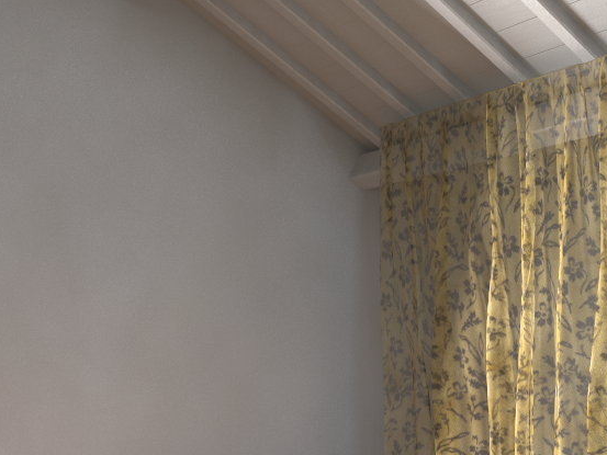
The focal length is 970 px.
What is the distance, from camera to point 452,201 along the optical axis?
52.1ft

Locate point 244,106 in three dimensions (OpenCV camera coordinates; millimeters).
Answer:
(-350, -709, 5782)

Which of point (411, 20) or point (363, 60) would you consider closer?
point (411, 20)

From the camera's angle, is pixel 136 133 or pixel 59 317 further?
pixel 136 133

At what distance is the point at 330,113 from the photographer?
6.07 meters

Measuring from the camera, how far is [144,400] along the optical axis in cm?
521

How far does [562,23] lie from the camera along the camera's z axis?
4425 millimetres

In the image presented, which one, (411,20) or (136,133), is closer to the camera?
(411,20)

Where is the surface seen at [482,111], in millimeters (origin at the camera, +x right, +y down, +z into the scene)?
(2623, -1700, 14423)

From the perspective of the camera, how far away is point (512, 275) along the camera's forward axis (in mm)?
14933

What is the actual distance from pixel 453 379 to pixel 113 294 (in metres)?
18.1

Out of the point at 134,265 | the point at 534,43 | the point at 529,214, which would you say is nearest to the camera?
the point at 534,43

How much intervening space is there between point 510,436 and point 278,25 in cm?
1801

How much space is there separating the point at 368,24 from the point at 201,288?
171 centimetres

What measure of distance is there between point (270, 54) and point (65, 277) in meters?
1.73

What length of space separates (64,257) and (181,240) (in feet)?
2.27

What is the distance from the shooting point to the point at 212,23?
225 inches

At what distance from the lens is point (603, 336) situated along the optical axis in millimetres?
20594

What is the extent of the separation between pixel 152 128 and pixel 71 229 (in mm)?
750

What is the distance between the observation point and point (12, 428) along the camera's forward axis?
4799 millimetres

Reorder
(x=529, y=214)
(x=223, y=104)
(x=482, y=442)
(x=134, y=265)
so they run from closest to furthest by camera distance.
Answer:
(x=134, y=265)
(x=223, y=104)
(x=482, y=442)
(x=529, y=214)

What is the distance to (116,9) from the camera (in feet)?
17.7

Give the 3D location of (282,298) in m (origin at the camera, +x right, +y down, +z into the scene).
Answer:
(-0.12, 0.43, 5.78)
